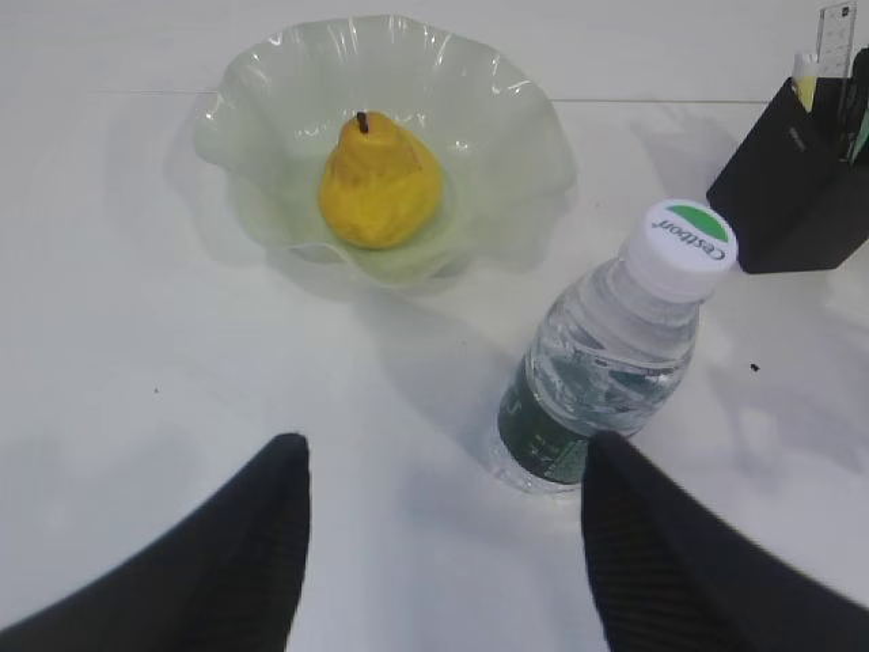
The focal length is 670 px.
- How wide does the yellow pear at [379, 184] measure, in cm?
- About 7.2 cm.
